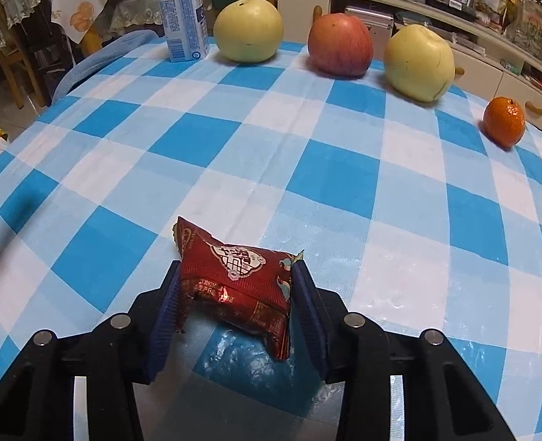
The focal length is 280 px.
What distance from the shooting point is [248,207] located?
0.162 m

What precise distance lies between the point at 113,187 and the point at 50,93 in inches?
66.89

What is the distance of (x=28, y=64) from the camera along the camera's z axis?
0.897 metres

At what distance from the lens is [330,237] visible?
15.1 centimetres

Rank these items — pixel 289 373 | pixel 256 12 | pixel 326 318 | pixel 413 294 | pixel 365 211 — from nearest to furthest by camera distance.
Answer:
pixel 326 318
pixel 289 373
pixel 413 294
pixel 365 211
pixel 256 12

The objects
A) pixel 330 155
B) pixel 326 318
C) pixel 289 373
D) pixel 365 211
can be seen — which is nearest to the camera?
pixel 326 318

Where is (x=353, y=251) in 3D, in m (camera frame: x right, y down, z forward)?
(0.045, 0.017, 0.146)

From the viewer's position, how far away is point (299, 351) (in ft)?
0.381

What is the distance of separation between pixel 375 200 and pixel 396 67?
156 mm

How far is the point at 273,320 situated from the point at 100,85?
13.37 inches

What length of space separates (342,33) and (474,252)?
22.4 cm

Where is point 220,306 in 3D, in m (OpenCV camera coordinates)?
(-0.020, 0.035, 0.106)

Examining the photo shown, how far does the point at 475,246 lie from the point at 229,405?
17.0 centimetres

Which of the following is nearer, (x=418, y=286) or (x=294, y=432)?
(x=294, y=432)

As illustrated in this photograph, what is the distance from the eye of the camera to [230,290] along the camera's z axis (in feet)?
0.353

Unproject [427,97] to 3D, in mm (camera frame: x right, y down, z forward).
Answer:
(161, -118, 225)

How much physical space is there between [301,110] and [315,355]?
196 mm

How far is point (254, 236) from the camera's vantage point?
15.1 cm

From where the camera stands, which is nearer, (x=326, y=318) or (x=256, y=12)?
(x=326, y=318)

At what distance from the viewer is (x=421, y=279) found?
0.135 metres

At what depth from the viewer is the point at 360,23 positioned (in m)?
0.221

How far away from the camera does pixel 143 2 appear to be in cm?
90.2
